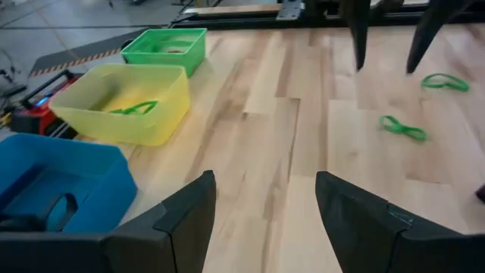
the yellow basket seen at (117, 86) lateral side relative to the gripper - left
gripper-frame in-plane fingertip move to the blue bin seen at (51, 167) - 29 cm left, 10 cm down
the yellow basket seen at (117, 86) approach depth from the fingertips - 37 cm
